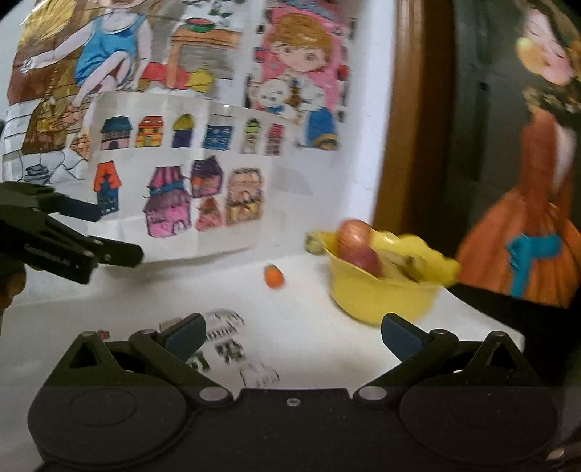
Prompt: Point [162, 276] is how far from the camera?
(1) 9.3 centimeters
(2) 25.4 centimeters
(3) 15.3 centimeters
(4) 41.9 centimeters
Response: (4)

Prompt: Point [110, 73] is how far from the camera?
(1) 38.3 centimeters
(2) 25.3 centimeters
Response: (2)

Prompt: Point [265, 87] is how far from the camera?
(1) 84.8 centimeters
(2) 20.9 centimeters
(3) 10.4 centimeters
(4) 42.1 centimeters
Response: (4)

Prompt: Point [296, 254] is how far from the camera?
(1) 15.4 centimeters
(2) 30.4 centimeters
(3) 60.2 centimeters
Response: (3)

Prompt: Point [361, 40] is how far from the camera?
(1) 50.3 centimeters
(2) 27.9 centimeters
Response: (1)

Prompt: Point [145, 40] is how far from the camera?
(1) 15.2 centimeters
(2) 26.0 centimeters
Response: (2)

